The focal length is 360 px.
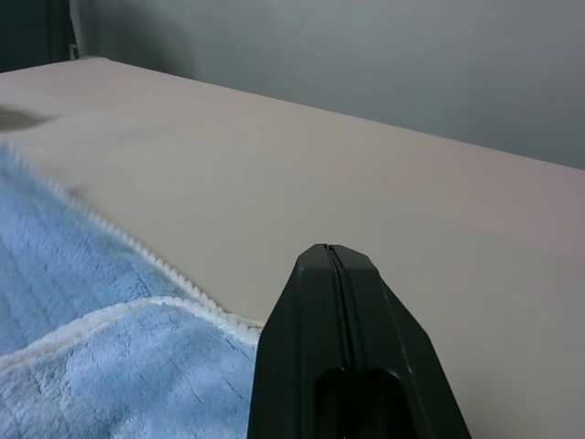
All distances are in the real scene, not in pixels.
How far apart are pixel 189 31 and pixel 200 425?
91.1 cm

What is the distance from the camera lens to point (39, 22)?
0.799 metres

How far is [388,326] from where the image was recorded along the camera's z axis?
0.065 metres

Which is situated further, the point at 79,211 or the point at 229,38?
the point at 229,38

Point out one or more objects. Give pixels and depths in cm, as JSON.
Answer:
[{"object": "towel", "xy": [82, 358], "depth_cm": 14.3}]

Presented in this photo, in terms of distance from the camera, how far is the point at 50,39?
811 millimetres

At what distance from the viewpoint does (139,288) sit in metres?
0.181

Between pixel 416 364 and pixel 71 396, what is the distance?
129 millimetres

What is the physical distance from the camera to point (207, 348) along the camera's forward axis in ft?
0.479

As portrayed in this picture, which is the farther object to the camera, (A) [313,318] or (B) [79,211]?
(B) [79,211]

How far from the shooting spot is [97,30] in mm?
888

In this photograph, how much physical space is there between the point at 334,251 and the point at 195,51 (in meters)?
0.905

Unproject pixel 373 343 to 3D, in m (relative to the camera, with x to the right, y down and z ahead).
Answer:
(0.014, 0.021, 0.061)

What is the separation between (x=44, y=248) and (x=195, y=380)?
134 mm

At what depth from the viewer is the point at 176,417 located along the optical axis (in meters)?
0.127

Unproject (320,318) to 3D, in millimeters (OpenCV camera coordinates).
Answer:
(6, 18, 65)

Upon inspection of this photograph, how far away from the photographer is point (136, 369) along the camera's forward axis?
0.137m

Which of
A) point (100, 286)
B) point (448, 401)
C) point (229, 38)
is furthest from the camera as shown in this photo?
point (229, 38)
